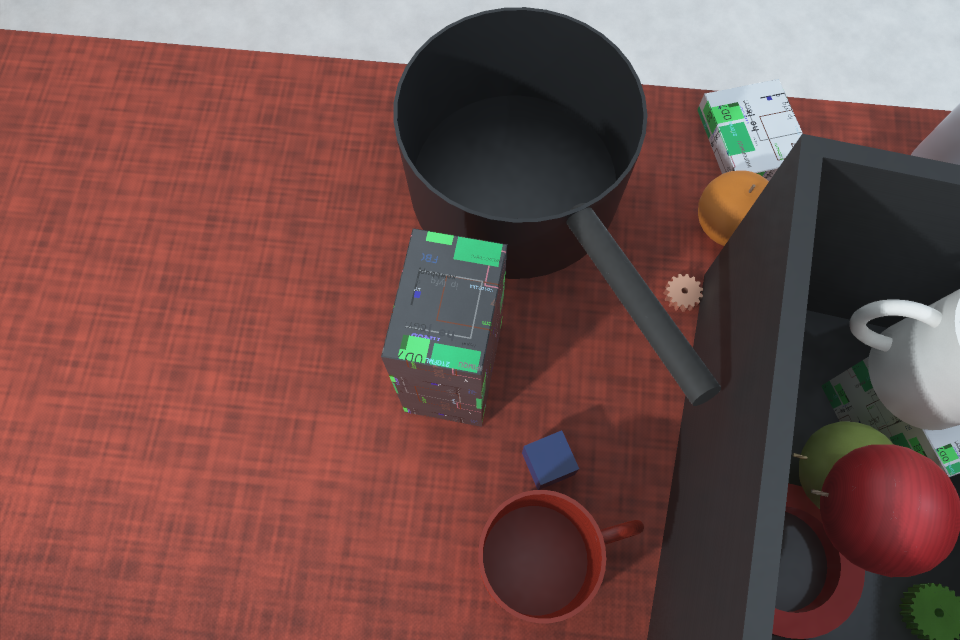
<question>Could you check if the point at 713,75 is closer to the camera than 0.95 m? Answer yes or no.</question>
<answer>No</answer>
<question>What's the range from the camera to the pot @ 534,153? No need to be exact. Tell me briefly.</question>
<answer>0.71 m or so.</answer>
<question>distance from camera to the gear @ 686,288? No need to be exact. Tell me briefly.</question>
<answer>Approximately 0.66 m.</answer>
